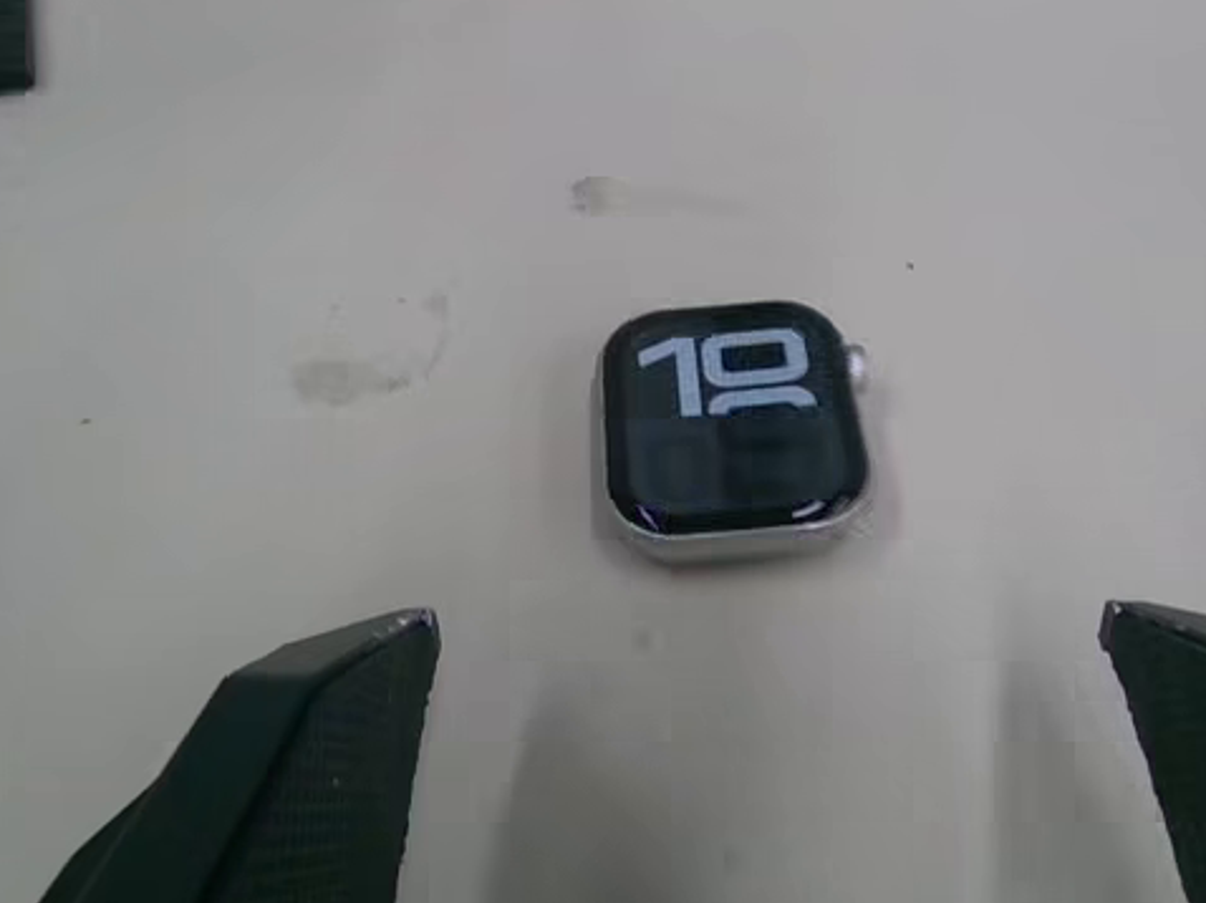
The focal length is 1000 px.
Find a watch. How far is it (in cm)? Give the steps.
Pixel: (730, 427)
Edges: (598, 440), (859, 422)
Apparent size = sqrt((859 - 598)**2 + (440 - 422)**2) = 262 px
Physical size ~ 3.5 cm
Distance = focal length * physical size / apparent size = 1000 * 3.5 / 262 = 13.4 cm
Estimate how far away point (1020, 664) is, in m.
0.128
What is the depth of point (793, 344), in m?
0.137
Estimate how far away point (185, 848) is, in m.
0.061
